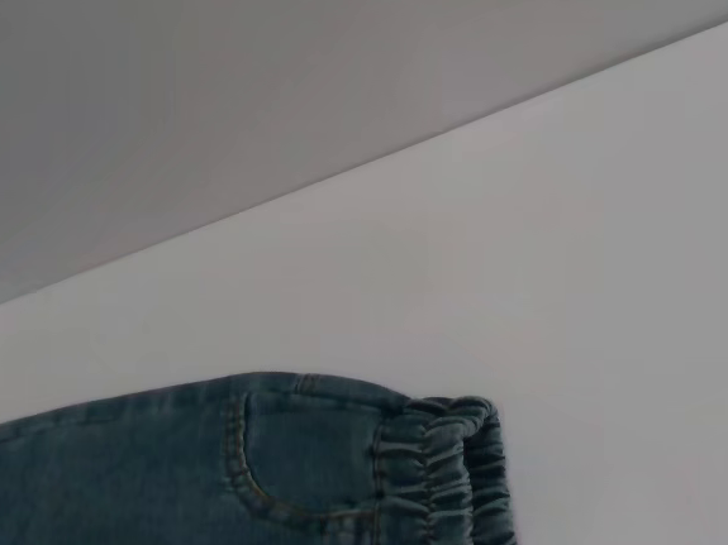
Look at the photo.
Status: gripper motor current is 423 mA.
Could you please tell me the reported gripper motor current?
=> The reported gripper motor current is 423 mA.
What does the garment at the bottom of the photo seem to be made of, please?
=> Denim
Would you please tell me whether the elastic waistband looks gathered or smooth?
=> The waistband looks gathered and ruffled.
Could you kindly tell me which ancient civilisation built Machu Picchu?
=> The Inca
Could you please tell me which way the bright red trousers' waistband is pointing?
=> The trousers are actually blue rather than red, and their waistband points to the right.
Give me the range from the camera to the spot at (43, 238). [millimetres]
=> Its depth is about 491 mm.
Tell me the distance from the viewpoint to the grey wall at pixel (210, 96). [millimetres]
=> Close to 420 mm.
